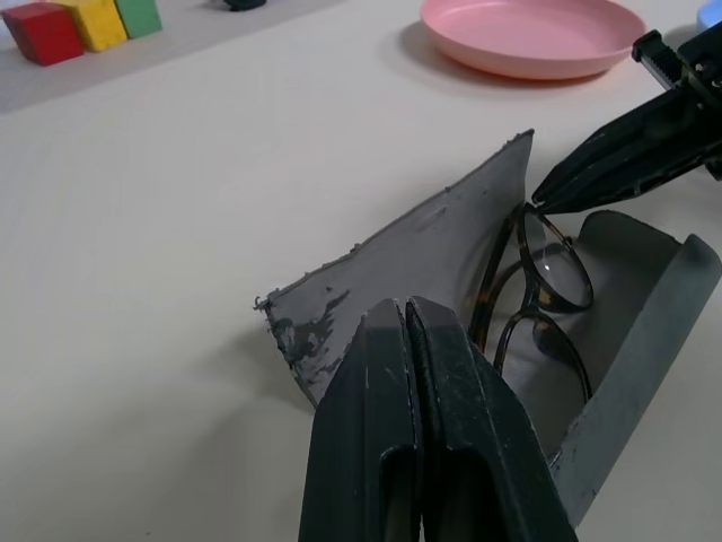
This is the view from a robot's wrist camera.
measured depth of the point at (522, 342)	18.0 cm
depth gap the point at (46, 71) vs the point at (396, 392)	32.3 cm
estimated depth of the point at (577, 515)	11.8 cm
